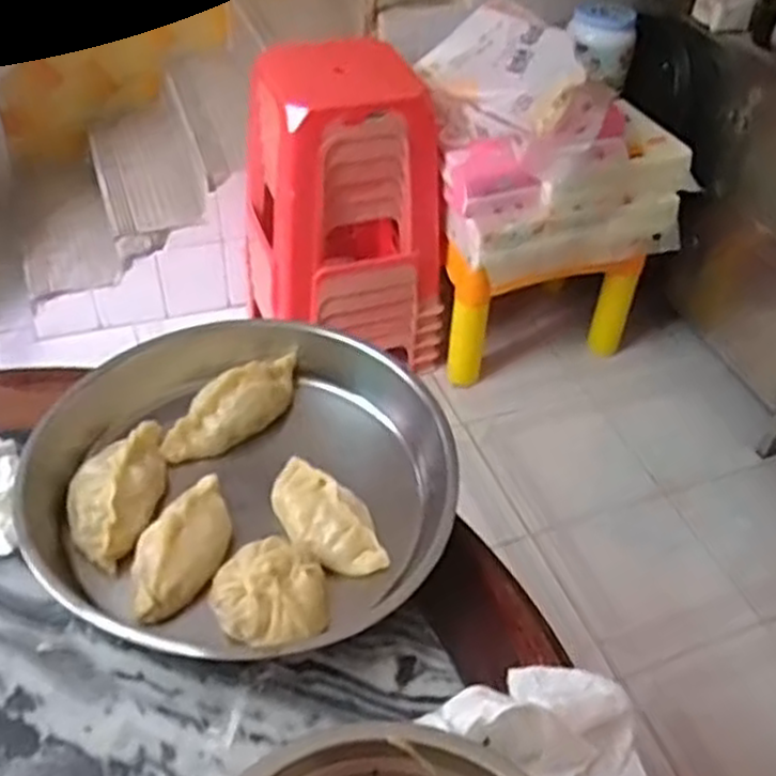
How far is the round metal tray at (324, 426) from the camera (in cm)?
60.3
